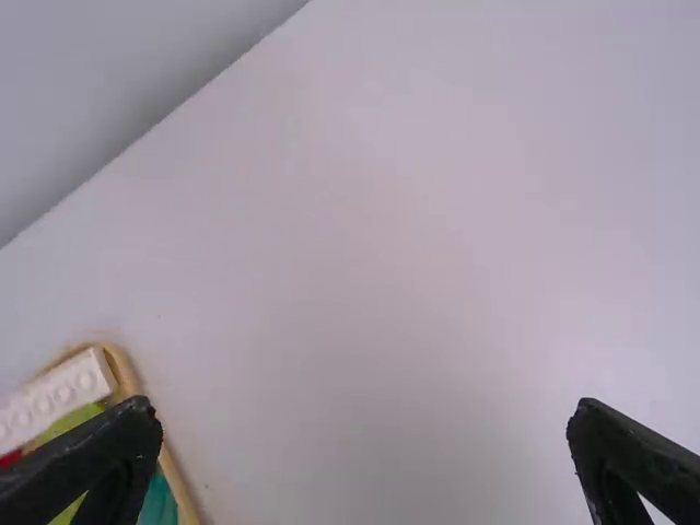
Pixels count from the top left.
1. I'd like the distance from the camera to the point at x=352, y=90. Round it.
The picture puts the point at x=352, y=90 at a depth of 31 centimeters.
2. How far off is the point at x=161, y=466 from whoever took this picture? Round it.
The estimated depth of the point at x=161, y=466 from the camera is 24 centimeters.
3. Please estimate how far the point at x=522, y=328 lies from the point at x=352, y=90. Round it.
The distance of the point at x=522, y=328 from the point at x=352, y=90 is about 20 centimeters.
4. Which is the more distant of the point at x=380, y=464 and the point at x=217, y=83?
Of the point at x=380, y=464 and the point at x=217, y=83, the one with the larger depth is the point at x=217, y=83.
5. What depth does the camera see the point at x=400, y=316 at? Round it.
Judging by eye, the point at x=400, y=316 is 25 centimeters from the camera.
